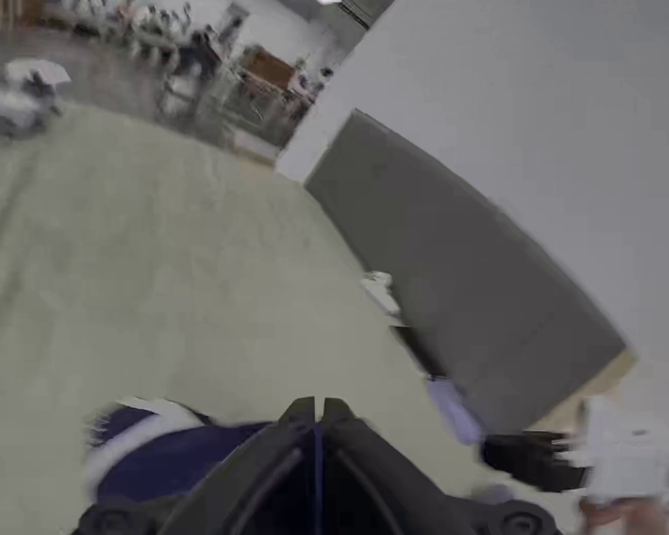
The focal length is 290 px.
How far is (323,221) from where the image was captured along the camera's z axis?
40.61 inches

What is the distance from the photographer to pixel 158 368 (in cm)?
29.0

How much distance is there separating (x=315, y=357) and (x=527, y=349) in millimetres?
430

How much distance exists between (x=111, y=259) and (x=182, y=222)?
0.192 m

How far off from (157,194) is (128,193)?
2.71 inches

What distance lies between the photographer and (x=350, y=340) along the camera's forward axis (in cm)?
58.0

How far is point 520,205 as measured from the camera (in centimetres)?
62.8

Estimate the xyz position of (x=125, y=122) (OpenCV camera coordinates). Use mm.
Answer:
(-633, -456, 683)

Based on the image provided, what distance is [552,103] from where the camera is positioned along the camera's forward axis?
58.7 centimetres

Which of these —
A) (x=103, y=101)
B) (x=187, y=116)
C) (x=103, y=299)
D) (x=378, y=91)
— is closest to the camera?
(x=103, y=299)

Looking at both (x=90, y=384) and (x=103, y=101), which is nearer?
(x=90, y=384)

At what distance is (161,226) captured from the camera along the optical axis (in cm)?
47.7

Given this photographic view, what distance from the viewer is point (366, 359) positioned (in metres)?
0.559

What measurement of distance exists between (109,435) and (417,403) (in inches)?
20.93

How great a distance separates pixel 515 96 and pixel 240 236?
0.858m

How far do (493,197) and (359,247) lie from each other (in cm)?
41.5

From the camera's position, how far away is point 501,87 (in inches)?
27.62

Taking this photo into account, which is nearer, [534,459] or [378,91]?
[534,459]

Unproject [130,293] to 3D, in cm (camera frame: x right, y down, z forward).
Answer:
(-27.6, 3.3, 33.5)

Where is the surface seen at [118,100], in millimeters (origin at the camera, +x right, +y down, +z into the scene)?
(-2013, -1621, 2006)

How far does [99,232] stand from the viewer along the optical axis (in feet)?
1.197

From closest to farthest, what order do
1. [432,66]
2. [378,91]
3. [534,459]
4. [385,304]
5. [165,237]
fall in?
[534,459]
[165,237]
[385,304]
[432,66]
[378,91]

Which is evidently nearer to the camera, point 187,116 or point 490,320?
point 490,320
